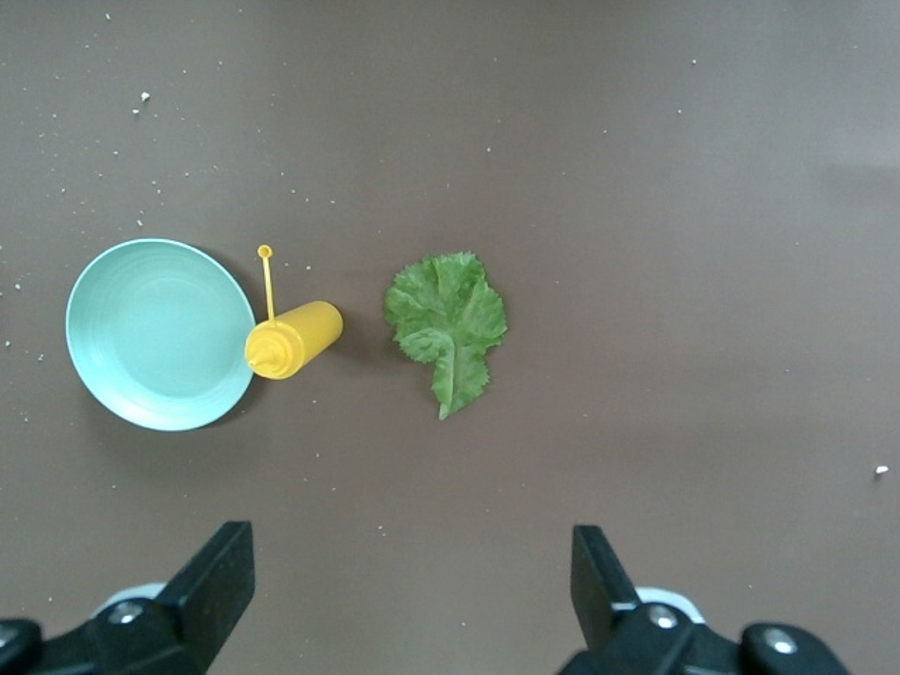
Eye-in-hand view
**To crop this photo so the leaf at (445, 312) stays in but the yellow squeeze bottle at (296, 336) is cut off, which side should I trim from, right or left?**
left

**If someone crossed the yellow squeeze bottle at (296, 336) over to the gripper's opposite side, would it move left or right as seen by the camera?**
right

